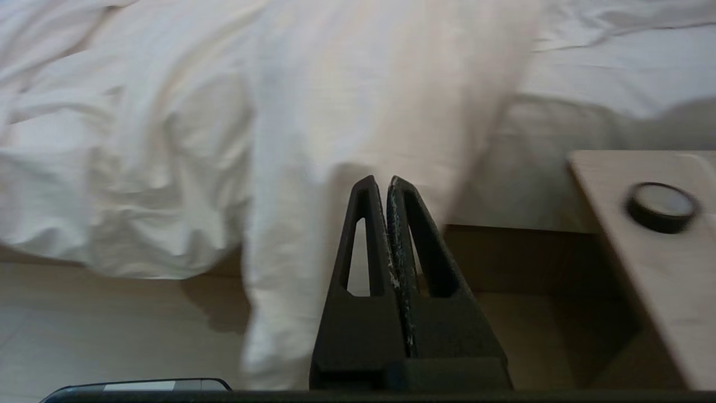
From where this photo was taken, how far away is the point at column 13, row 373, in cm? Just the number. 79.6
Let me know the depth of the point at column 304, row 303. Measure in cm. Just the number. 35.6
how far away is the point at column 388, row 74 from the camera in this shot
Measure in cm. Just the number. 36.8
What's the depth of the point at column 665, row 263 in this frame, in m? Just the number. 0.318
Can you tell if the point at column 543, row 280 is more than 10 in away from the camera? yes
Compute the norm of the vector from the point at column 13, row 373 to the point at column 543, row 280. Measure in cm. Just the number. 121.8
